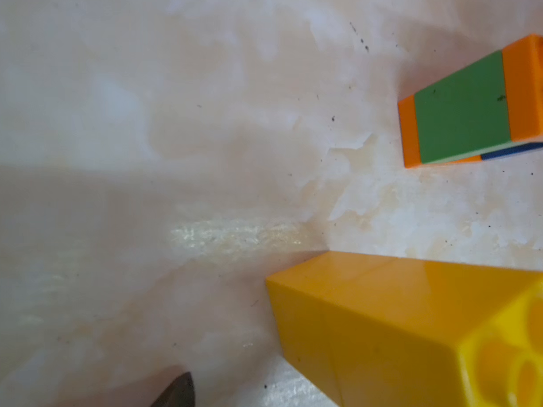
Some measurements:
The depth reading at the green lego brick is 12.0 centimetres.
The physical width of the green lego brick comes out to 3.8 centimetres.
